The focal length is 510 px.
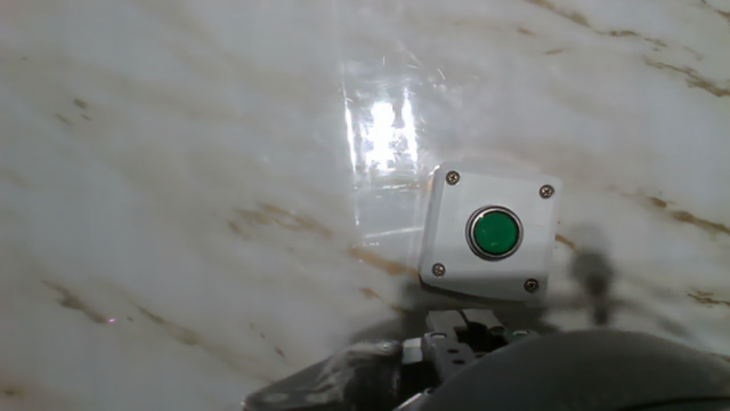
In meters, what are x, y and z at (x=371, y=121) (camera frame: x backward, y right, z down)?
(-0.368, -0.001, -0.062)

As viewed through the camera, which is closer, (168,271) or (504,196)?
(504,196)

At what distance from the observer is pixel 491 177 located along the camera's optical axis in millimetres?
290

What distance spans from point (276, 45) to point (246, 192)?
4.24 inches

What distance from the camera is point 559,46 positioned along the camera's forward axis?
1.177 ft

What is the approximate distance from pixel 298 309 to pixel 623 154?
0.252 metres

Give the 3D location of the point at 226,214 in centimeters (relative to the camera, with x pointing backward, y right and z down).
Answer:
(-37.4, -10.6, 0.4)

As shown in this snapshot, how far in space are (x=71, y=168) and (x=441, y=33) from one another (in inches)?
11.24

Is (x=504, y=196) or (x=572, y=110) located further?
(x=572, y=110)

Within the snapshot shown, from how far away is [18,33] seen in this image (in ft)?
1.252

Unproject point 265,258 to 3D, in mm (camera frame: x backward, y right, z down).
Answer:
(-373, -78, 36)

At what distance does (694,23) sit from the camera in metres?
0.353

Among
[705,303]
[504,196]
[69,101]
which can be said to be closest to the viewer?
[504,196]

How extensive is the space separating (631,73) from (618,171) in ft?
0.222

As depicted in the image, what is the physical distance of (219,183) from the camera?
374 millimetres

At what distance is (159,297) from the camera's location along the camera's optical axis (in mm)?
377

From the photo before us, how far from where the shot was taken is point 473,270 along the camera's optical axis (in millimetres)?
289

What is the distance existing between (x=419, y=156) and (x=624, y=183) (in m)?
0.142

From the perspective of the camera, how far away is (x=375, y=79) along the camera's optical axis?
0.367 meters

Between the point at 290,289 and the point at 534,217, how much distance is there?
18.0 centimetres

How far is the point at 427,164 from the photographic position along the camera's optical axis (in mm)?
366

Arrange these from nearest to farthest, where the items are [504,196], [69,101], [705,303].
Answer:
[504,196] < [705,303] < [69,101]

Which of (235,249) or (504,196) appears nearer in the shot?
(504,196)
